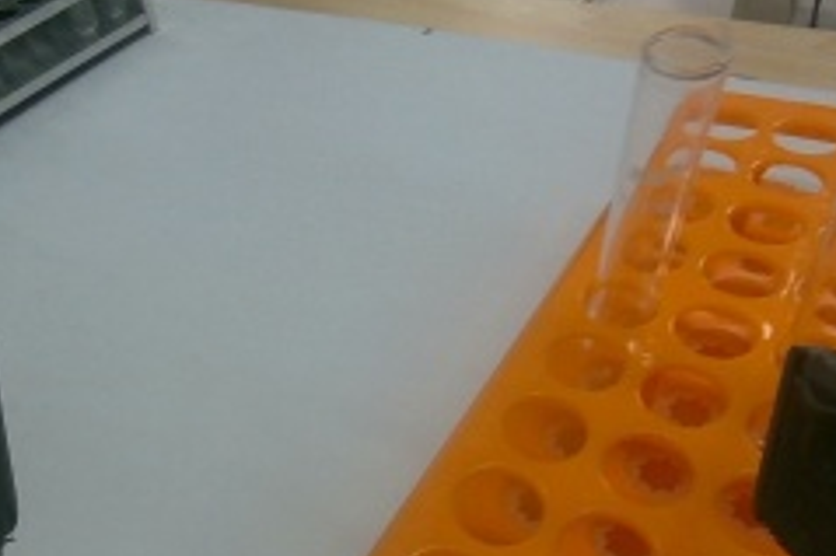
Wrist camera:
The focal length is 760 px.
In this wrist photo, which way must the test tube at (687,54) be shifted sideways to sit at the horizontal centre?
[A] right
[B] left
B
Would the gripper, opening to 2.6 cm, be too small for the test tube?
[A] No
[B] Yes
A
